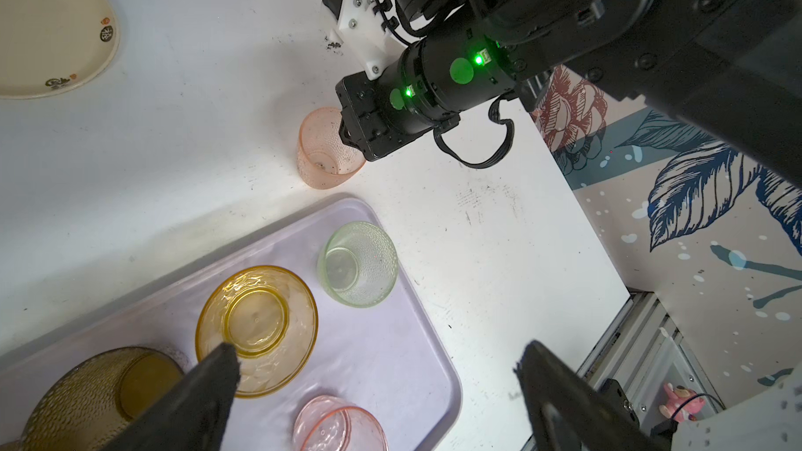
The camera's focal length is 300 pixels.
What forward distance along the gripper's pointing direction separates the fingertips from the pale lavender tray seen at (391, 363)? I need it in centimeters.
15.2 cm
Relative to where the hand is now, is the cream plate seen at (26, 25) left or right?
Left
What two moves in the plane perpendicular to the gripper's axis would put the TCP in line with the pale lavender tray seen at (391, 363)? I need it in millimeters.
Right by 16 mm; down by 229 mm
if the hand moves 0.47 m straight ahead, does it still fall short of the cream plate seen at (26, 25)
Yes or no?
No
